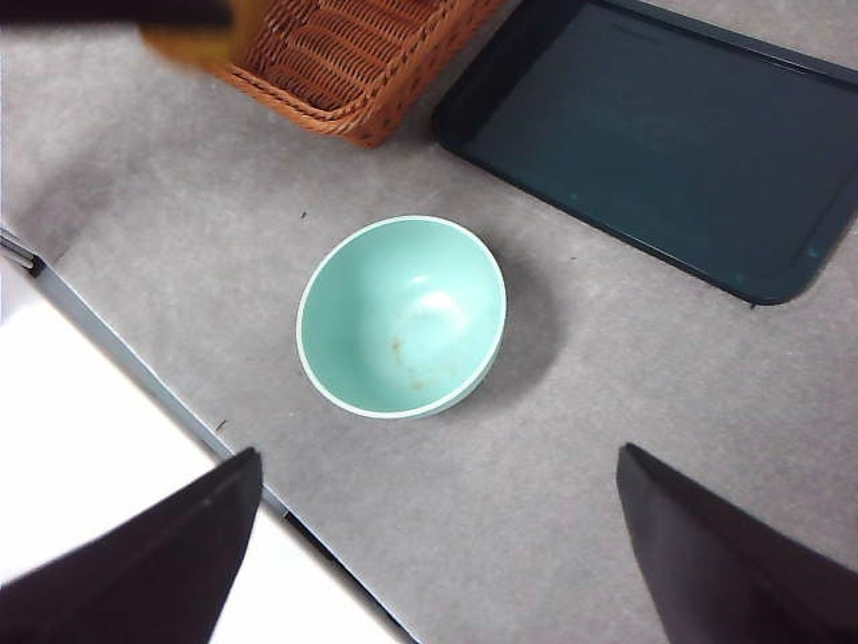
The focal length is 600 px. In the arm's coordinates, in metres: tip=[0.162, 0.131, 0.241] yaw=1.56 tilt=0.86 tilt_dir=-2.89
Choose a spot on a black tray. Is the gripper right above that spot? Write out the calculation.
Black tray: pixel (670, 134)
Spot straight below the gripper: (560, 557)
Offset right in the picture ≈ 0.090 m
Offset up in the picture ≈ 0.249 m
Picture right, in the arm's axes = (cos(yaw), sin(yaw)) = (cos(1.56), sin(1.56)) = (0.011, 1.000)
Picture up, in the arm's axes = (-sin(yaw), cos(yaw)) = (-1.000, 0.011)
Move = offset right × picture right + offset up × picture up = 0.090 × (0.011, 1.000) + 0.249 × (-1.000, 0.011) = (-0.248, 0.093) m
Target = tip + move = (0.162, 0.131) + (-0.248, 0.093) = (-0.086, 0.224) m
Length of the move = √((-0.248)² + 0.093²) = 0.265 m
Lined up (within 0.02 m)? 0.265 ≥ 0.02, so no
